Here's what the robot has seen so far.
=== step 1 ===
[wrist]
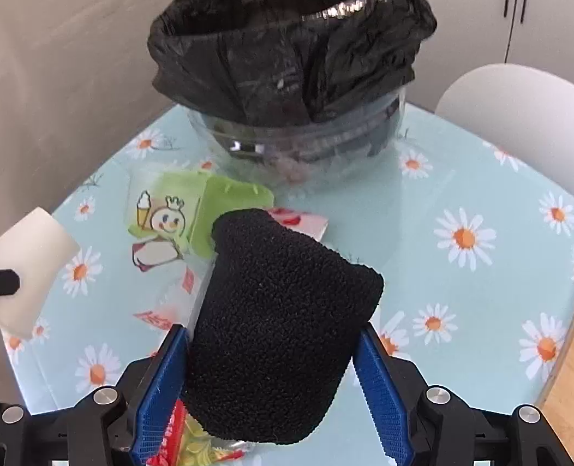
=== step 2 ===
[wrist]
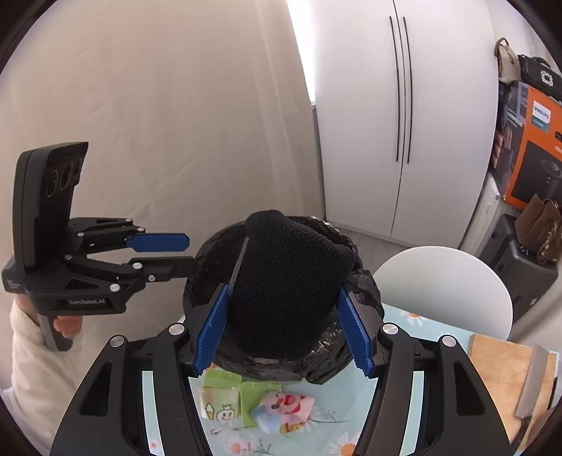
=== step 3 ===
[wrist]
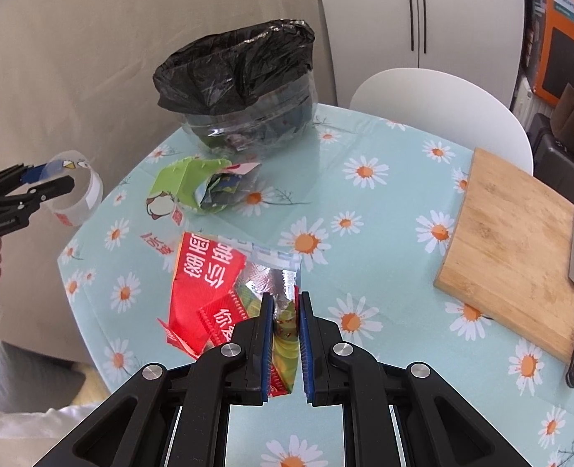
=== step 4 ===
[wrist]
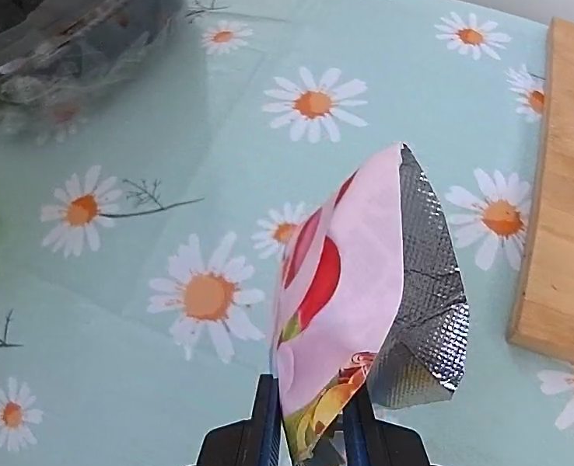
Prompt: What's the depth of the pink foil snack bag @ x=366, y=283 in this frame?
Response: 3.9 inches

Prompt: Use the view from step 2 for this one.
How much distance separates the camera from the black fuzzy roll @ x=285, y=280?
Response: 4.0 inches

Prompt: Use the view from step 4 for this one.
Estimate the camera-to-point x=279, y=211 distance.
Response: 10.1 inches

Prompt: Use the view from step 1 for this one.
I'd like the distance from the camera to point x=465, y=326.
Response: 9.6 inches

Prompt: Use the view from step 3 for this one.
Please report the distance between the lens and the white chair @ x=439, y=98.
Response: 14.5 inches

